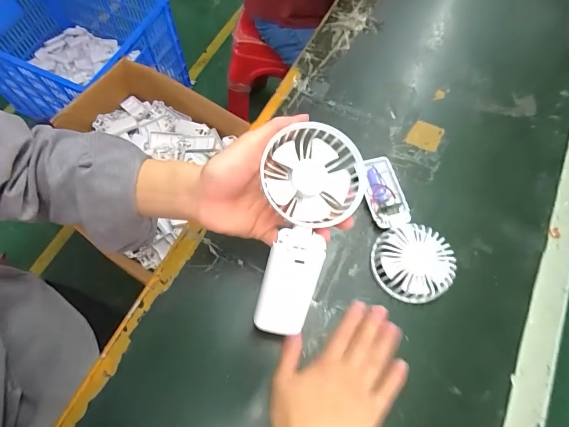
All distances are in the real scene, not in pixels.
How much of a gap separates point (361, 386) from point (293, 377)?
6.9 centimetres

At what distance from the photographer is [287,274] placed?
0.932ft

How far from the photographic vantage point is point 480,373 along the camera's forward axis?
370 millimetres

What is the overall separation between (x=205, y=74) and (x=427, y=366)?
139.7cm

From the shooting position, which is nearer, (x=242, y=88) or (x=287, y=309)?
(x=287, y=309)

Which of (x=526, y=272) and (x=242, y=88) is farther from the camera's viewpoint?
(x=242, y=88)

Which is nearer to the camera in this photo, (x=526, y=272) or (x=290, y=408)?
(x=290, y=408)

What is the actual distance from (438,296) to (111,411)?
0.399 m

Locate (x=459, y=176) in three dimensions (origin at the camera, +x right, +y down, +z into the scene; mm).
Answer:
(231, -50, 464)

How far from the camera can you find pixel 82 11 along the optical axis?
1165mm

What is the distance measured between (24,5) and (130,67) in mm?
726

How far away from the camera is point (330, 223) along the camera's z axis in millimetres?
279

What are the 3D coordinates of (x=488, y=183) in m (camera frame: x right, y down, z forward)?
(0.267, -0.040, 0.464)

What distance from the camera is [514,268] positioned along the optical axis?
1.361ft

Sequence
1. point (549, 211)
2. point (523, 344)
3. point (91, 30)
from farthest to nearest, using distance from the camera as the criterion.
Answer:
point (91, 30) > point (549, 211) > point (523, 344)

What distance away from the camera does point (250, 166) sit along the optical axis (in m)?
0.280

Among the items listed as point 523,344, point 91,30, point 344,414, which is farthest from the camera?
point 91,30

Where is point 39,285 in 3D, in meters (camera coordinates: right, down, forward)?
(-0.368, 0.108, 0.463)

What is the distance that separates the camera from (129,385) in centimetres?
38.0

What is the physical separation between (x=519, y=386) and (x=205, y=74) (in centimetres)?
144.3

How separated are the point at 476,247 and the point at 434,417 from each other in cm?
19.8

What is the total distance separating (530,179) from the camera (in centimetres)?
46.6

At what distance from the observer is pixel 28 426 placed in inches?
16.64
